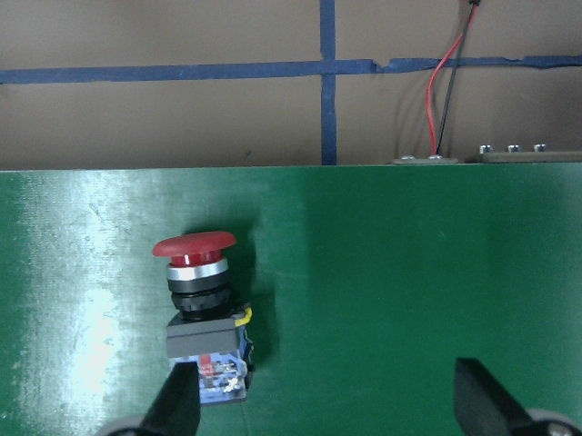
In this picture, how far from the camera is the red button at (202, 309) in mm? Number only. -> 204
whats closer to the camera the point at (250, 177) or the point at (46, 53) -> point at (250, 177)
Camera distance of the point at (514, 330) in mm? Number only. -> 220
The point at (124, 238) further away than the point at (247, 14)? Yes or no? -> No.
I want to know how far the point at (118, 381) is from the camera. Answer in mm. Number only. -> 225
